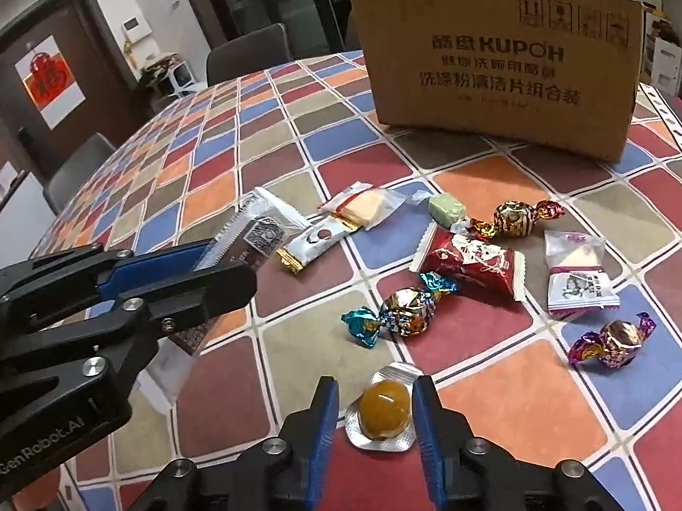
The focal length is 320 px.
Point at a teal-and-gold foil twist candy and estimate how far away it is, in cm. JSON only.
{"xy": [406, 312], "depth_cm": 15.8}
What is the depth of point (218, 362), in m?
0.183
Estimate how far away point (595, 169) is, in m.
0.208
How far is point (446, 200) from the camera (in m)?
0.202
